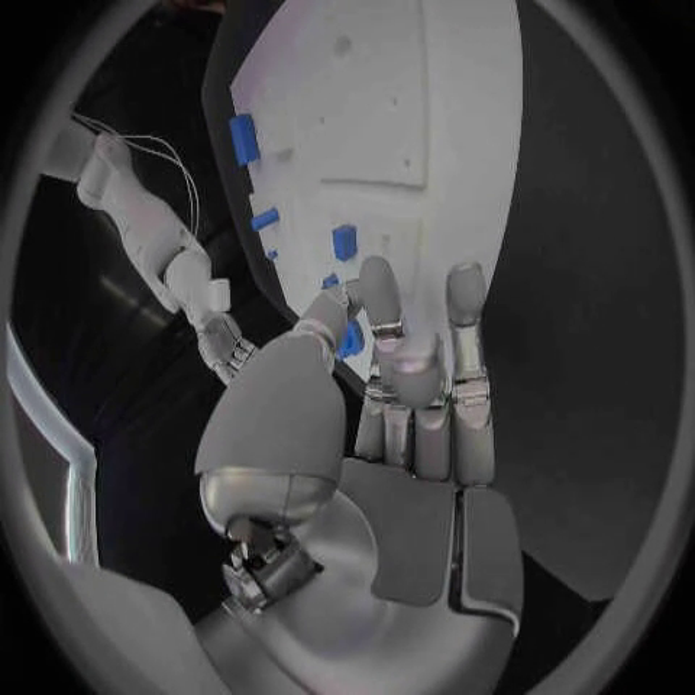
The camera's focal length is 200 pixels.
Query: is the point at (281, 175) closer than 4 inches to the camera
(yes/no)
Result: no
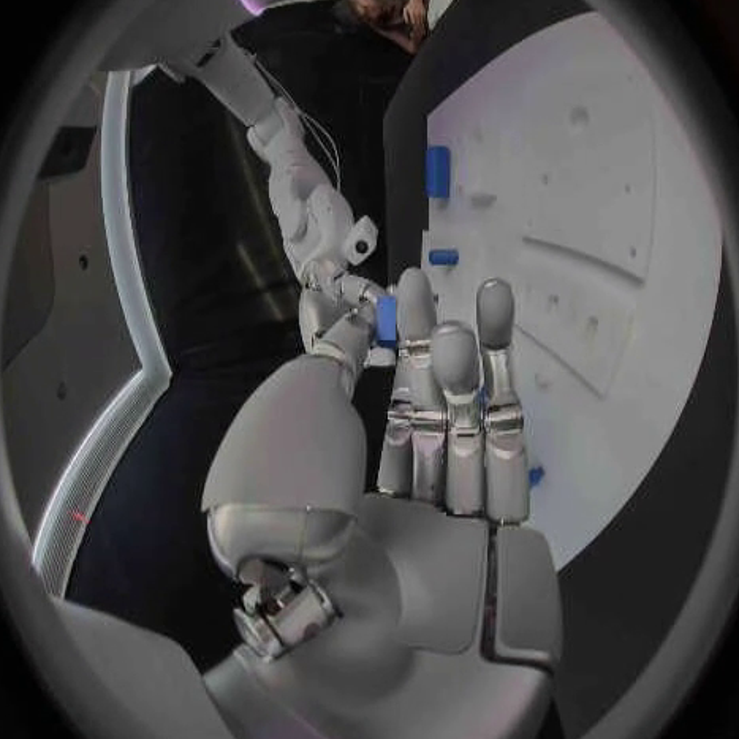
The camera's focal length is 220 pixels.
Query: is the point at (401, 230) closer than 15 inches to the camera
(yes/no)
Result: no
